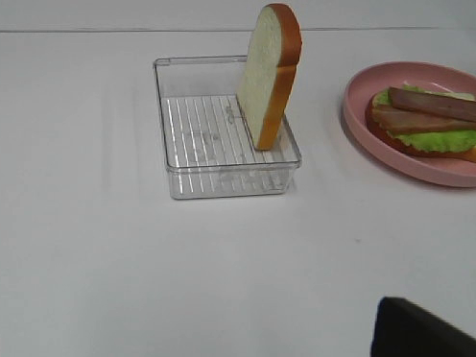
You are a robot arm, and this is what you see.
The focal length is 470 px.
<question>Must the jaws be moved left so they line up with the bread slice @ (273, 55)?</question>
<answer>no</answer>
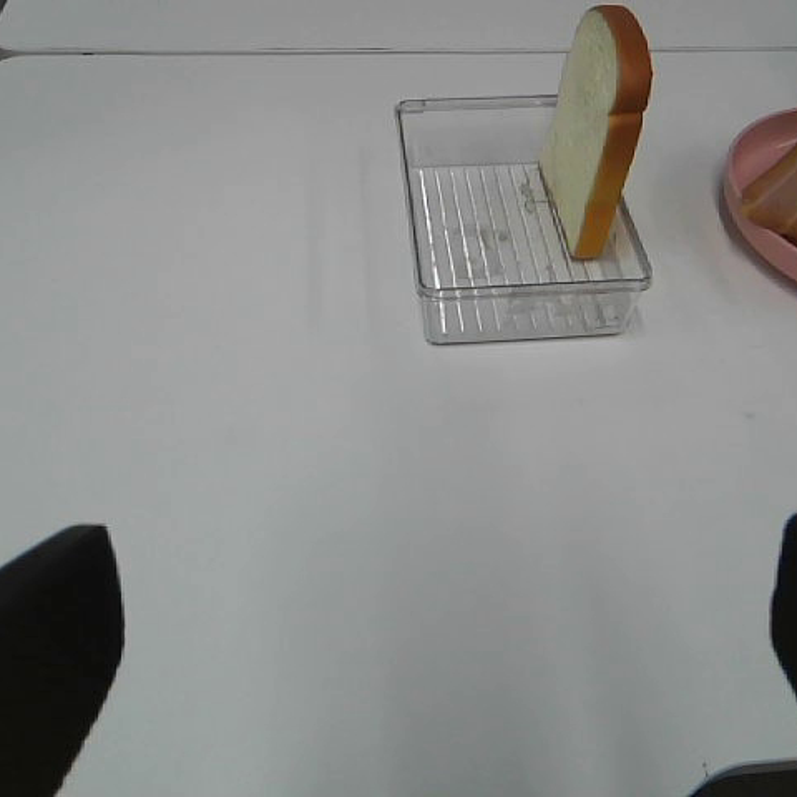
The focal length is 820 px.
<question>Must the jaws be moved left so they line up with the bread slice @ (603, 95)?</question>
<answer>no</answer>
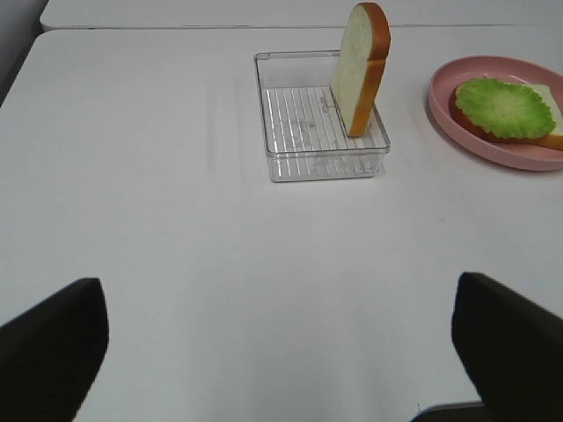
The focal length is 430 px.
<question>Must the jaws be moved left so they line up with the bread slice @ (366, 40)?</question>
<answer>no</answer>
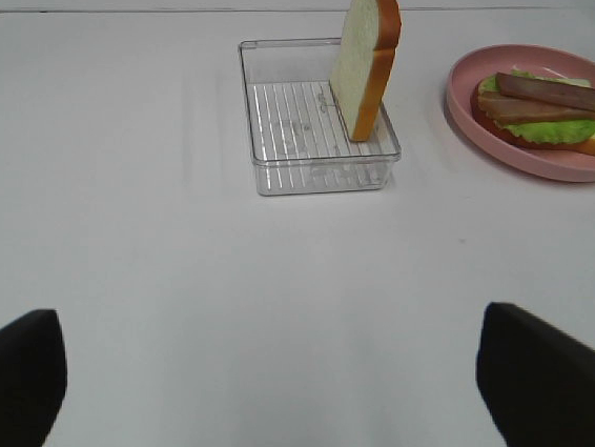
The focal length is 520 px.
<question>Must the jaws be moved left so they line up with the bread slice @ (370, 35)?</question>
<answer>no</answer>
